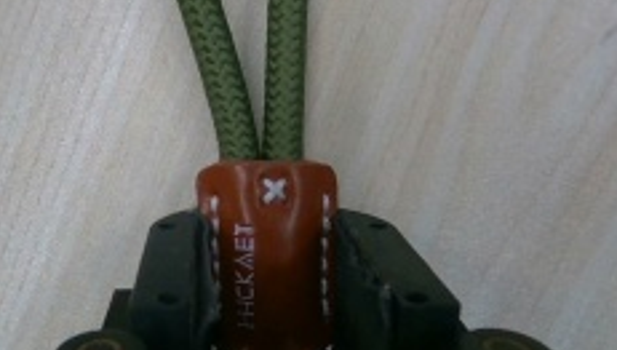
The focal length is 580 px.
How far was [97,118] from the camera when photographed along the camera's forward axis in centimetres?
10.4

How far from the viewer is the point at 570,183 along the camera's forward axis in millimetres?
115

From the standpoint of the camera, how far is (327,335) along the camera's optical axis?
0.094 m

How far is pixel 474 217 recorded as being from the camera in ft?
0.371

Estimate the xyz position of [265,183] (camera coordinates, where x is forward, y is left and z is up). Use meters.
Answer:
(0.085, 0.006, -0.001)

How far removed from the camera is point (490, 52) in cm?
11.2

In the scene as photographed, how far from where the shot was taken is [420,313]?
0.241 feet

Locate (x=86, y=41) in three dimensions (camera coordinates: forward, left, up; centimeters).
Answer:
(10.3, 4.1, 2.5)

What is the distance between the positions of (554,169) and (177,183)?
6.9cm

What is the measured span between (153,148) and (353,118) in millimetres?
37

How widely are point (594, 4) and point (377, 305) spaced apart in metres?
0.073

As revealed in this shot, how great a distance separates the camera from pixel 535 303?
0.115 m

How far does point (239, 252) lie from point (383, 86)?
4.2cm

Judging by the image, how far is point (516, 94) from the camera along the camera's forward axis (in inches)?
4.44

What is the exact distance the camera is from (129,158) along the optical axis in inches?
4.13

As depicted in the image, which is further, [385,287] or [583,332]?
[583,332]

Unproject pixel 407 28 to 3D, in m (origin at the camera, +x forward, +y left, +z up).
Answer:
(0.110, -0.017, 0.026)

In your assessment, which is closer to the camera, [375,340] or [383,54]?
[375,340]

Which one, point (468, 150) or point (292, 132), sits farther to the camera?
point (468, 150)

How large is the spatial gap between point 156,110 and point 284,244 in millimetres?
37

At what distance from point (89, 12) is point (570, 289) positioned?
103 mm
